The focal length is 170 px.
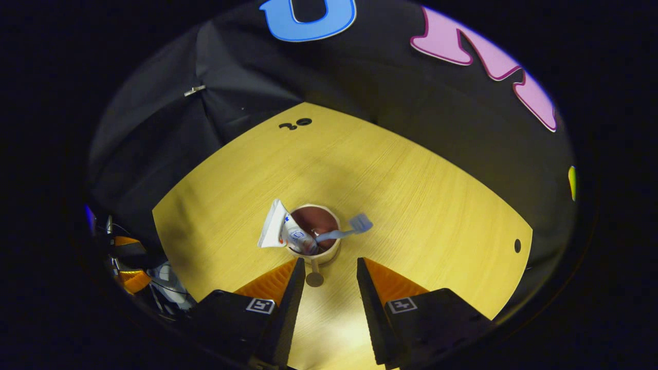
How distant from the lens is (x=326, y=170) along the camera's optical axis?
387 millimetres

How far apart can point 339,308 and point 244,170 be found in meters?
0.427

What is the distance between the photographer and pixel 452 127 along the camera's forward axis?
0.292 m

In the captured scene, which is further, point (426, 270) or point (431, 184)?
point (431, 184)

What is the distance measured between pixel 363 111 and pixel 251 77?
516 mm

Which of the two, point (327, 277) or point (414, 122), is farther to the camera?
point (414, 122)

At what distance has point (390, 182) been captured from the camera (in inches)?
13.87

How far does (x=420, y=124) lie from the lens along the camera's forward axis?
1.185 ft

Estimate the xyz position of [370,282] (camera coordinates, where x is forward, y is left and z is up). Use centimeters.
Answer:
(9.8, -2.9, -7.4)

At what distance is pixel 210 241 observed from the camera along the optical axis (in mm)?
299

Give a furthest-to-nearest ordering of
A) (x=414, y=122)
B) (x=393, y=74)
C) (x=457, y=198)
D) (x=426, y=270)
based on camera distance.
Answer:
(x=414, y=122)
(x=457, y=198)
(x=393, y=74)
(x=426, y=270)

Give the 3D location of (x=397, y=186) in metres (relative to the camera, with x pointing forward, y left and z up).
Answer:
(0.344, -0.152, 0.010)

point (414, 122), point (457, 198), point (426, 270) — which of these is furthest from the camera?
point (414, 122)

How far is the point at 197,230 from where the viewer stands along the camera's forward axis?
315 mm

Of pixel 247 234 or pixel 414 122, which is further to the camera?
pixel 414 122

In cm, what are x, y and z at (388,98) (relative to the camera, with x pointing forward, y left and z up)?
(35.3, -15.8, 27.3)

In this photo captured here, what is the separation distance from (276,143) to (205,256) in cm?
40.3

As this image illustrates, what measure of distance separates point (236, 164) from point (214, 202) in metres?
0.143

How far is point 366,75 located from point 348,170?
0.945ft

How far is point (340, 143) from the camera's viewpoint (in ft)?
1.467

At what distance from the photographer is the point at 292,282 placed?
0.101 metres

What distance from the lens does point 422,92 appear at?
26.8 centimetres

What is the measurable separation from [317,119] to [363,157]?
25.8 centimetres
